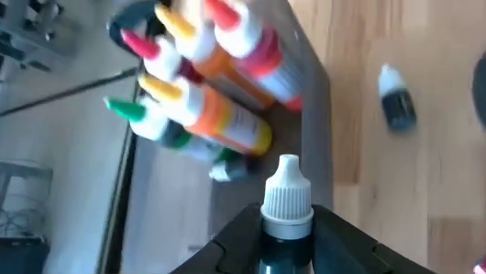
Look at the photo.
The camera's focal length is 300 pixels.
Need to align with the dark bottle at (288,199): what's my horizontal and vertical correction, in inches?
The offset is 0.1 inches to the left and 0.6 inches up.

